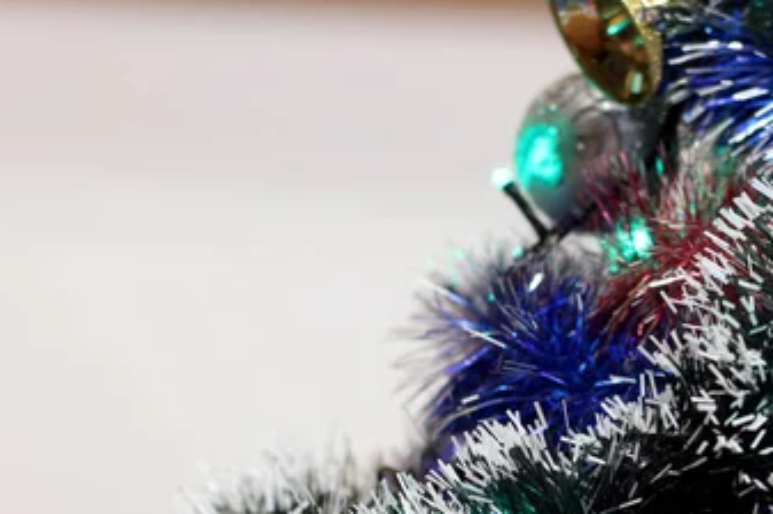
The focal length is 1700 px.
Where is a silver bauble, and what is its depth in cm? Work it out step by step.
Position in the image: (576, 143)
Edges: (519, 187), (652, 104)
Apparent size = sqrt((652 - 519)^2 + (187 - 104)^2) = 157 px
Actual size: about 6.1 cm
Depth = focal length * actual size / apparent size = 1700 * 6.1 / 157 = 66.1 cm
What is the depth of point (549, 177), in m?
0.66
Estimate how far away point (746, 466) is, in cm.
47.7
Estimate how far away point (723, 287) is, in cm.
48.9
